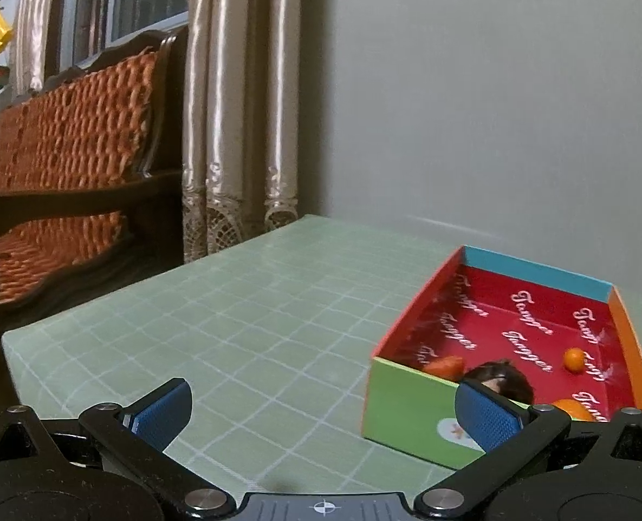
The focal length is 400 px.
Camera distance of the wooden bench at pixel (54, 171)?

About 99.1 centimeters

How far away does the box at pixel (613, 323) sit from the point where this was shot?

About 29.5 centimeters

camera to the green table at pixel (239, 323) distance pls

About 35.1 centimeters

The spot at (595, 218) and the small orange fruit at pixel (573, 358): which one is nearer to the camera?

The small orange fruit at pixel (573, 358)

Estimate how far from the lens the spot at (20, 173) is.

About 118.0 centimeters

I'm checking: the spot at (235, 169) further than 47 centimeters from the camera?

Yes

